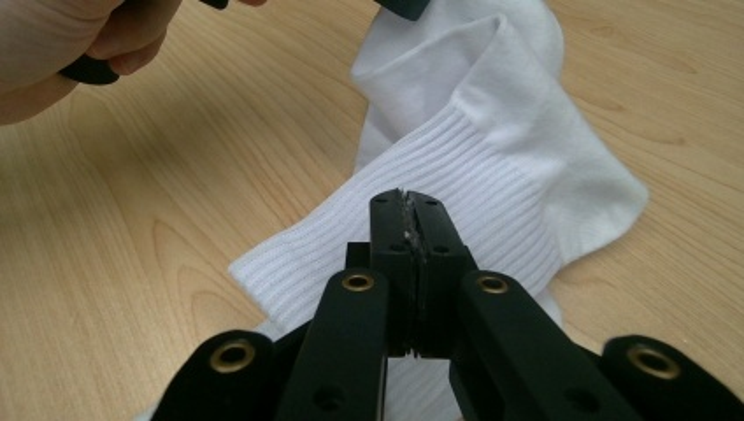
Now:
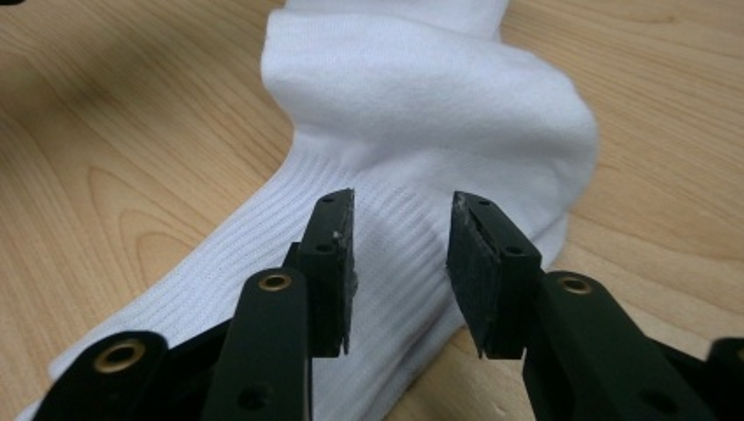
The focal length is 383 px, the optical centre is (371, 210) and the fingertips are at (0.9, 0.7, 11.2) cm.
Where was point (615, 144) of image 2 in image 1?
[616, 262]
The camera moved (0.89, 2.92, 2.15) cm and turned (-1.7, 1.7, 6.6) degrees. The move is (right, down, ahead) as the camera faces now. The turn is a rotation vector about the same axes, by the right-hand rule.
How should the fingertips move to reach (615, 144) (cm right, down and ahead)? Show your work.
Match in image 1: (616, 262)
Lens distortion: small
Corrected for the turn = (616, 262) rotated by (1.7, -1.7, -6.6) degrees = (603, 222)
Parallax in y = 222 - 144 = 78 px
Pixels from centre = 222 - 210 = 12 px
Depth = (focal length * move down - pixels from centre * move ahead) / parallax = (383 * 2.92 - 12 * 2.15) / 78 = (1118.36 - 25.8) / 78 = 1092.56 / 78 = 14.0 cm
Right of the camera = (x - centre x) * depth / focal length = (615 - 371) * 14.0 / 383 = 8.9 cm
Down from the camera = (y - centre y) * depth / focal length = (144 - 210) * 14.0 / 383 = -2.4 cm
From the fingertips = (right, down, depth) - fingertips = (8.9, -2.4, 14.0) - (0.9, 0.7, 11.2) = (8.0, -3.1, 2.8) cm
Between the fingers? no
